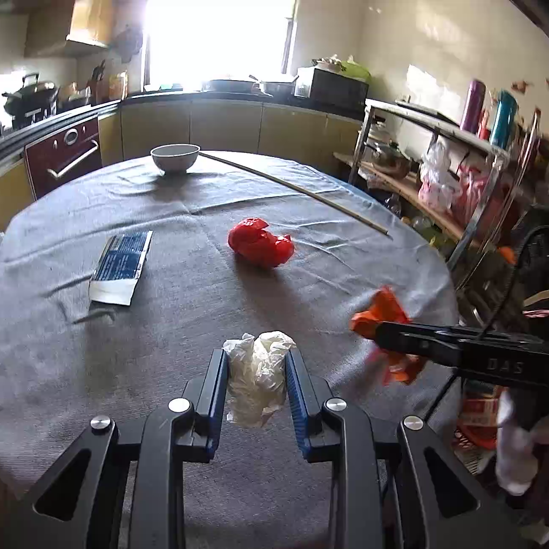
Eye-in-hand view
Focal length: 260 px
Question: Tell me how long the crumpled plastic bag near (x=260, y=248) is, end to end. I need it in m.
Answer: 0.08 metres.

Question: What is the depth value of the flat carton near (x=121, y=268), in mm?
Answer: 246 millimetres.

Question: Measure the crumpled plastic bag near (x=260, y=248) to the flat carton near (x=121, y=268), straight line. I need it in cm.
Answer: 16 centimetres.

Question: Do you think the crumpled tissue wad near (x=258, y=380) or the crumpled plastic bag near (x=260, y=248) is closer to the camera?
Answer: The crumpled tissue wad.

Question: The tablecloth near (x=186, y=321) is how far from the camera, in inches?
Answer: 10 inches.

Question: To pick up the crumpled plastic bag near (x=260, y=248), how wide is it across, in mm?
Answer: 44 millimetres.

